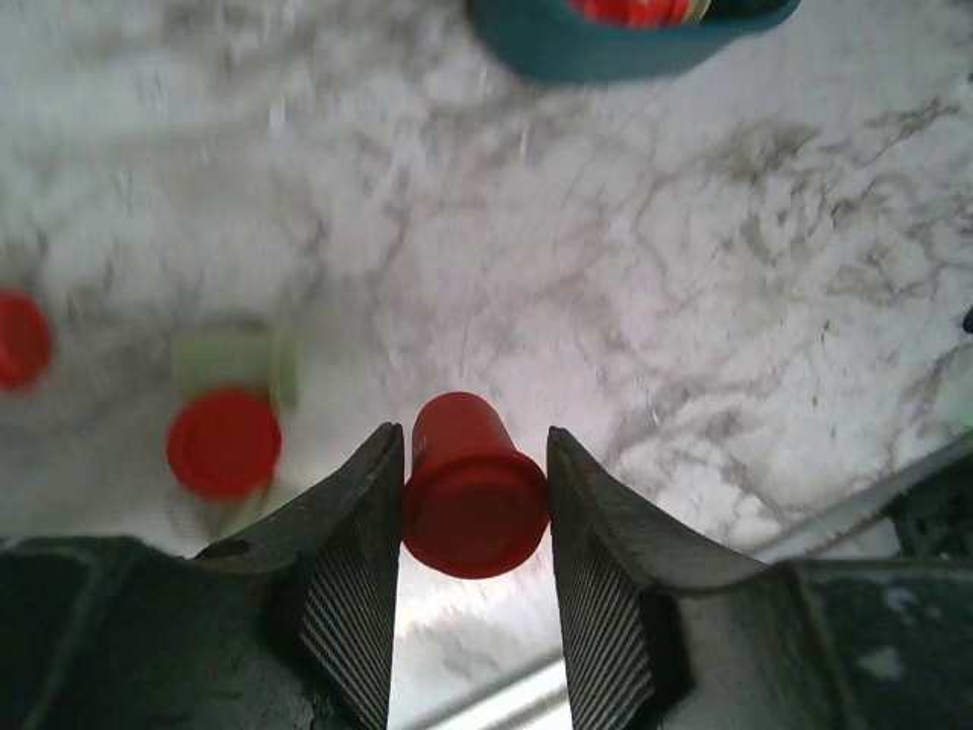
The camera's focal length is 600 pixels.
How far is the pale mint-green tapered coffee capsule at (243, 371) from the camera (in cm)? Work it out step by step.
Physical size ≈ 4.3 cm
Edge pixels: (174, 371), (298, 371)
Apparent size = 298 - 174 = 124 px
Depth = focal length × physical size / apparent size = 600 × 4.3 / 124 = 20.8 cm
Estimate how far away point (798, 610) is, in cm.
3.6
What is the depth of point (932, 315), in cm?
38.5
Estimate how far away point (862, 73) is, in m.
0.384
